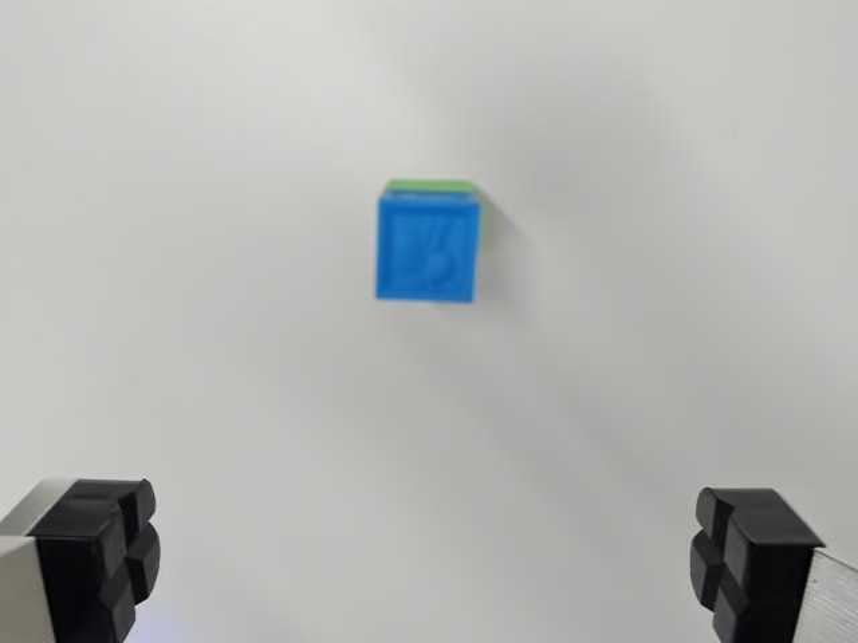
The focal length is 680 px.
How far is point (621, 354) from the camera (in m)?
0.49
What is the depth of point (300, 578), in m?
0.53
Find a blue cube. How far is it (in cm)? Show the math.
Pixel: (426, 217)
Opposite edges: (379, 239), (478, 241)
Size in the image = √((478 - 379)² + (241 - 239)²) = 99 px
Real size ≈ 5.3 cm
Depth = focal length · real size / size in the image = 680 · 5.3 / 99 = 36.4 cm
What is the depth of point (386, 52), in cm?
43.1
